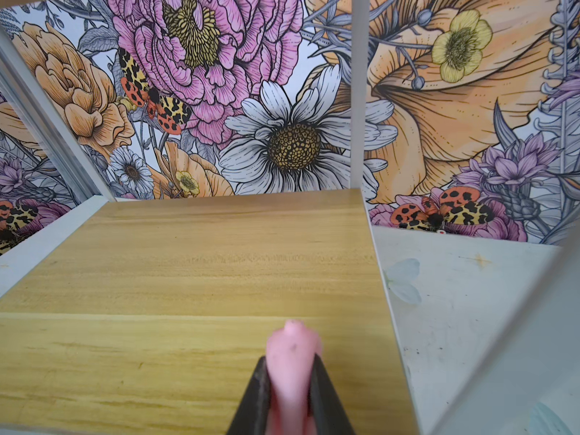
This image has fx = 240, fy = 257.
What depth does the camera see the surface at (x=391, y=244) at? 41 cm
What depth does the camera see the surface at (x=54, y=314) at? 17 cm
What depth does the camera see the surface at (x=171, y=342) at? 14 cm
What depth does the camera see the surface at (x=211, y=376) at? 12 cm
